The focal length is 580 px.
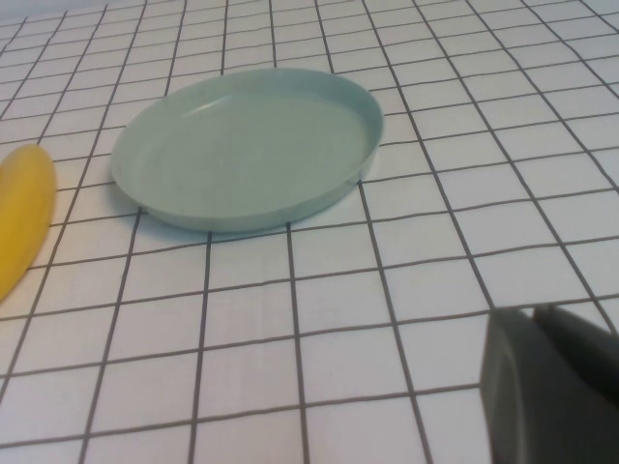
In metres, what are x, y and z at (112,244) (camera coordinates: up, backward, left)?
(0.000, -0.366, 0.121)

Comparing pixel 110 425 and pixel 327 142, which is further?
pixel 327 142

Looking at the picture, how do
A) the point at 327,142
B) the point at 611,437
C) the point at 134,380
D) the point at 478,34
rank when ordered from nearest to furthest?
the point at 611,437, the point at 134,380, the point at 327,142, the point at 478,34

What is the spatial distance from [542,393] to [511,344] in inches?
0.71

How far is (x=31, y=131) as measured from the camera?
1.602 ft

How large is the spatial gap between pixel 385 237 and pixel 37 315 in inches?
7.88

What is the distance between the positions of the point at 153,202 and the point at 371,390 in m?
0.199

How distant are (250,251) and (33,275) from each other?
5.16 inches

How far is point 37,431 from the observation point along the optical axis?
272mm

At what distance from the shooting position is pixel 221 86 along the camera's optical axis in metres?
0.472

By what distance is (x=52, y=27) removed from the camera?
0.677 meters

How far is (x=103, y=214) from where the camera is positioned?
0.390m

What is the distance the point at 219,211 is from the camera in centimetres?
37.2

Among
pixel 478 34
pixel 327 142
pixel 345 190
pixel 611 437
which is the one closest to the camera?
pixel 611 437

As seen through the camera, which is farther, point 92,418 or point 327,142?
point 327,142

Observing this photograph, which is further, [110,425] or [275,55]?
[275,55]

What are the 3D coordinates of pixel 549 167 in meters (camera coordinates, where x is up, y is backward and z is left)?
(0.049, -0.373, -0.153)

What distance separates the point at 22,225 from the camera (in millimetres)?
345

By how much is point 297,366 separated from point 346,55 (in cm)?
33.8

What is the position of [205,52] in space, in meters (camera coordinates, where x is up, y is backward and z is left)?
(0.185, -0.568, 0.098)

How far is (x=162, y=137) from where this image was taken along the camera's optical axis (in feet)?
1.448

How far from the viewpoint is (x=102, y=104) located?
20.12 inches

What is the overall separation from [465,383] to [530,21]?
15.72 inches
